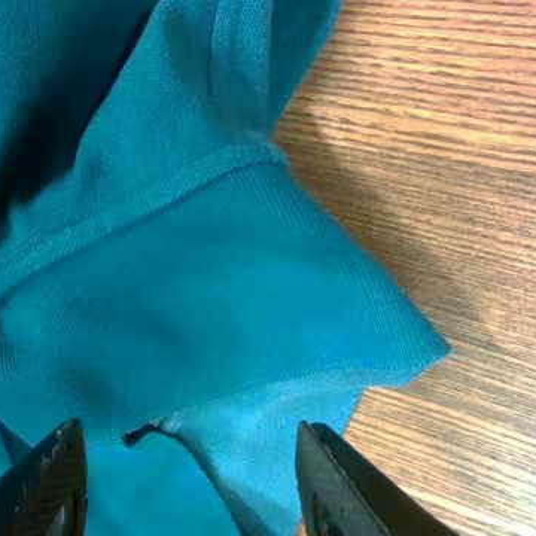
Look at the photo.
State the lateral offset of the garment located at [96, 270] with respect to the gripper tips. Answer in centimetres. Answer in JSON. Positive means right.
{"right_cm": -3.8}
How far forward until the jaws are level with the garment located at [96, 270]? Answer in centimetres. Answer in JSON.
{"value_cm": 8.4}
